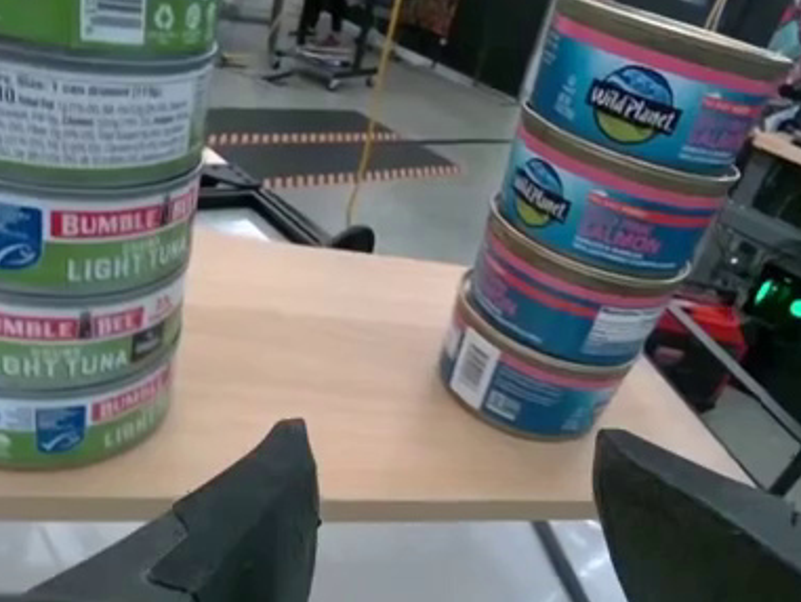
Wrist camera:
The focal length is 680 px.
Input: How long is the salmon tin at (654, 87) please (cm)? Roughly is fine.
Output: 7
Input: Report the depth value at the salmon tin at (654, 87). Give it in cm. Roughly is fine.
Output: 22
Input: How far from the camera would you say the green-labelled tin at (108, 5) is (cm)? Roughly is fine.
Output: 14
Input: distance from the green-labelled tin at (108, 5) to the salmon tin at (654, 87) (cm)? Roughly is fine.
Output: 16
